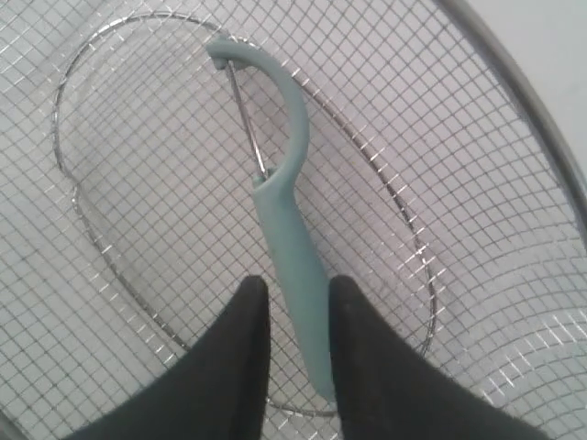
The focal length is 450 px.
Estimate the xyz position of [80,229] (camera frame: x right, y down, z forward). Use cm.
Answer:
(-9.8, 1.4, 21.2)

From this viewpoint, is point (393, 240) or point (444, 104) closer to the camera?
point (444, 104)

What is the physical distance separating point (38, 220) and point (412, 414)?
203 millimetres

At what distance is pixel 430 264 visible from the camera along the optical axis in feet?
0.666

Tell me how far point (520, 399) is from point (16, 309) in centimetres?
23.9

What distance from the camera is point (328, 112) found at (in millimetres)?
200

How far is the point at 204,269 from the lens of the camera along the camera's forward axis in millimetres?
210

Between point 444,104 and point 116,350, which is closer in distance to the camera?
point 444,104

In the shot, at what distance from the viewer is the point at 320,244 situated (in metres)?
0.205

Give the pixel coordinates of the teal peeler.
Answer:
[280,215]

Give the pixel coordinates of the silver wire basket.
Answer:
(514, 102)

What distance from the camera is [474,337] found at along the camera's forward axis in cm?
20.7

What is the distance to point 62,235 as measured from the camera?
213 mm

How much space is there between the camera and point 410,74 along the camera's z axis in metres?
0.193

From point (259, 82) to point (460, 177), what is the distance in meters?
0.098

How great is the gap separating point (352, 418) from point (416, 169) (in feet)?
0.448

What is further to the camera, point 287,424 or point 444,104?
point 287,424

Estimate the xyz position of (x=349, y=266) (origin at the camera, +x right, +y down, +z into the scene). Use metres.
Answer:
(0.027, 0.030, 0.205)

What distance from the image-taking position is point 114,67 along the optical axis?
0.205 meters
